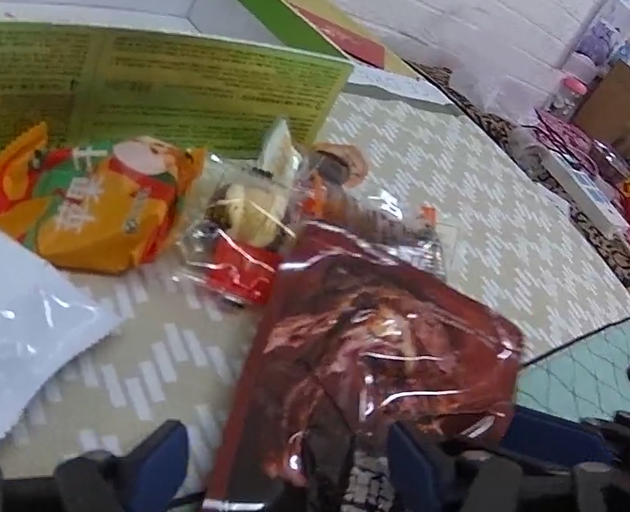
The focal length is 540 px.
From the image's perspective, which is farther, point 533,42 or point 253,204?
point 533,42

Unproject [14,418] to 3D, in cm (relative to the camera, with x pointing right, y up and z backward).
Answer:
(-8.0, -4.2, -12.3)

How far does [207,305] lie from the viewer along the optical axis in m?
0.210

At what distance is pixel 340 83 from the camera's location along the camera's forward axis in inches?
11.37

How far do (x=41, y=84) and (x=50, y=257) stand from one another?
0.077 meters

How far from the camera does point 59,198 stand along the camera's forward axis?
0.192m

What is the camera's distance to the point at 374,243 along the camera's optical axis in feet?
0.738

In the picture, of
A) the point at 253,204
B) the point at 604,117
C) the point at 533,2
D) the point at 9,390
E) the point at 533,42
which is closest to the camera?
the point at 9,390

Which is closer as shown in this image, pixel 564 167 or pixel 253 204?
pixel 253 204

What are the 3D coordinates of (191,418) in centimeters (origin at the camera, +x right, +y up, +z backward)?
(-4.1, -5.4, -17.0)

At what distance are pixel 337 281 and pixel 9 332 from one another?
116 millimetres

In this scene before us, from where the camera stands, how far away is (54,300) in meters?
0.154

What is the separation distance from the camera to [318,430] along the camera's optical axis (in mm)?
156

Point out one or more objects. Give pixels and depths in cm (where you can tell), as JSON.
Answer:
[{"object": "dark red snack pouch", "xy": [379, 341]}, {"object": "green box", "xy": [67, 91], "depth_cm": 20.7}]

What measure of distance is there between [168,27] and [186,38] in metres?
0.208

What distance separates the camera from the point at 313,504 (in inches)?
5.46

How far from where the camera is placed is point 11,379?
129mm

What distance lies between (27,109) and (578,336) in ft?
1.139
